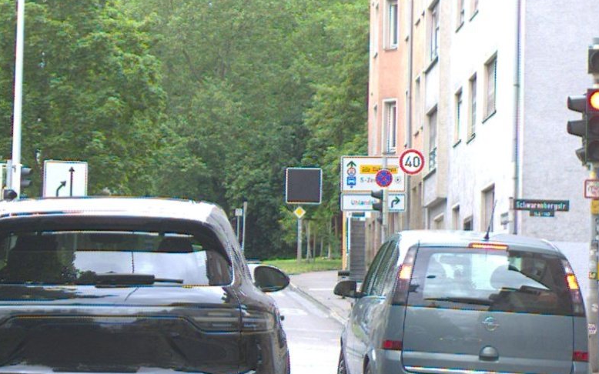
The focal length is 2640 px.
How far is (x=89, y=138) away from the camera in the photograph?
74432 mm

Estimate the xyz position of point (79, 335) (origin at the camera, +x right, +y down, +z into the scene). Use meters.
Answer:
(-1.07, 0.72, 12.78)

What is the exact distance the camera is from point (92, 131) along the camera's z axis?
74.4 meters

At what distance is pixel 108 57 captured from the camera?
74.1 meters

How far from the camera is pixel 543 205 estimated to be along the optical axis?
157ft

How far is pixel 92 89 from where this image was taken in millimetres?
74037

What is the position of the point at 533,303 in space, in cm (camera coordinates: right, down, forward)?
(174, 86, 1964)

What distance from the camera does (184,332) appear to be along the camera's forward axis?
1280 cm

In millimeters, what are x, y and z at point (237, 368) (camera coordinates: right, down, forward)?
(-302, 887, 12923)

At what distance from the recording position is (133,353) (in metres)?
12.8

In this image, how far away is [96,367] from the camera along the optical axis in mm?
12891

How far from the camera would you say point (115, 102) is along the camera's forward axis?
243 feet

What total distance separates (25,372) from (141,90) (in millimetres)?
62260
